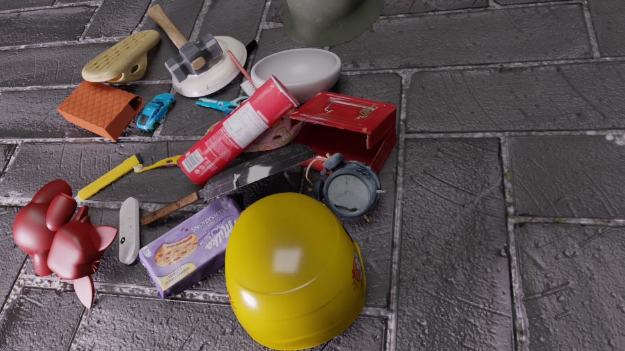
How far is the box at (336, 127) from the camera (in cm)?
103.2
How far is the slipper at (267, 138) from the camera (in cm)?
111.2
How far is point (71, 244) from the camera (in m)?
0.96
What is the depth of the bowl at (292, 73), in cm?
115.1
